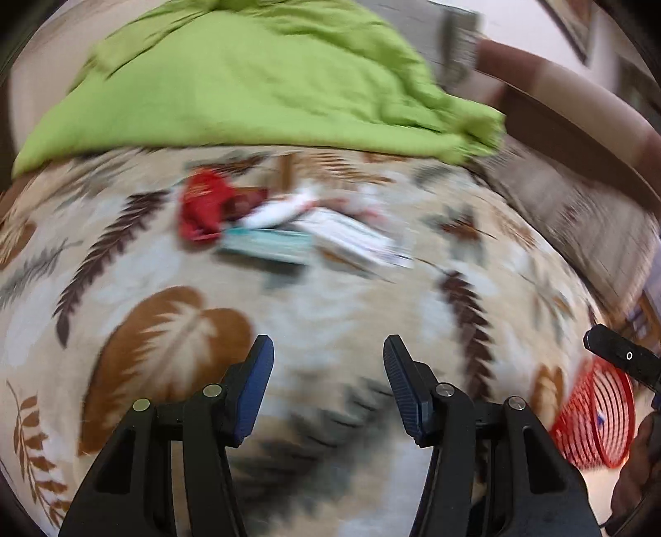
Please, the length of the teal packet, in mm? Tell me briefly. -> Around 77 mm long.
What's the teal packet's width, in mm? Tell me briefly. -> I'd put it at 26 mm.
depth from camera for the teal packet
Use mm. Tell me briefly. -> I'd say 205 mm.
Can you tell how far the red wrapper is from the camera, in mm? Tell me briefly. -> About 213 mm.
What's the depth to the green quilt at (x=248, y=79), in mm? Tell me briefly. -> 383 mm, roughly.
